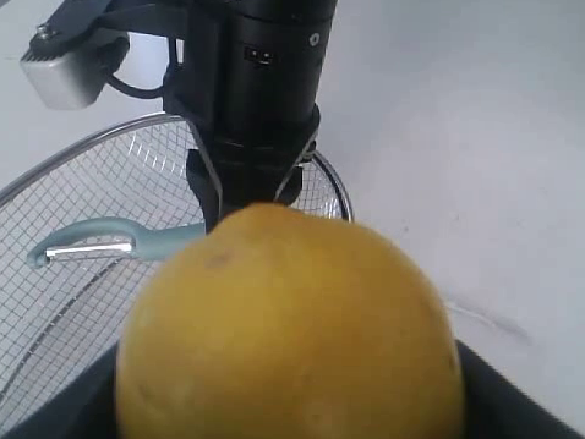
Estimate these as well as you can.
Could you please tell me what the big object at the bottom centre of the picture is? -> It is a rounded orange-yellow object that looks like a citrus fruit, perhaps a lemon.
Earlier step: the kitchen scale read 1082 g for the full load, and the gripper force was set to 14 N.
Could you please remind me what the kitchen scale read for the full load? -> 1082 g
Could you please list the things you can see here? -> There is a black gripper, a rounded orange-yellow object that looks like a fruit, a wire mesh basket, and a pale blue-green tool on a whitish surface.
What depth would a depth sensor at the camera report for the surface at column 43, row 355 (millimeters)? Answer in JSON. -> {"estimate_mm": 340}
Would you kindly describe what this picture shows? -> A close-up view shows a black gripper with a rounded orange-yellow object in front of it, and behind them a wire mesh basket with a pale blue-green tool on a whitish surface.
